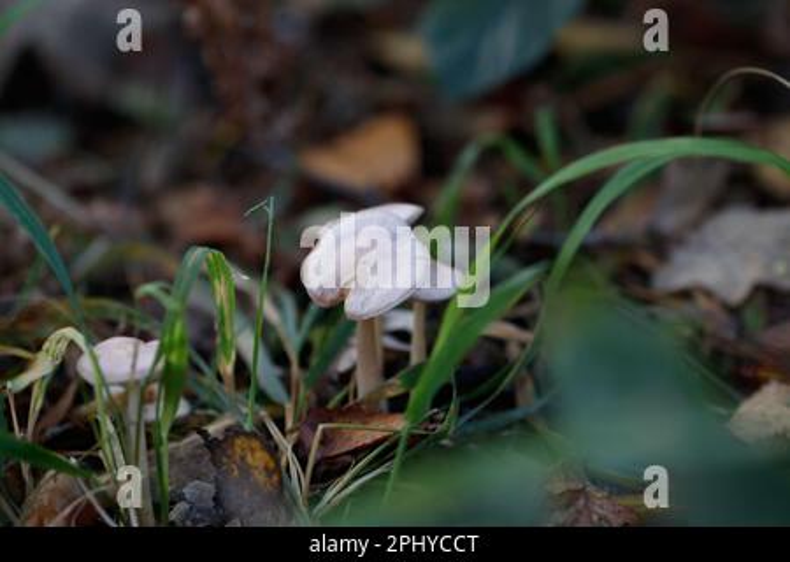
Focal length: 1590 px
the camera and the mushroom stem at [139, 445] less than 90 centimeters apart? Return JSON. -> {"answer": true}
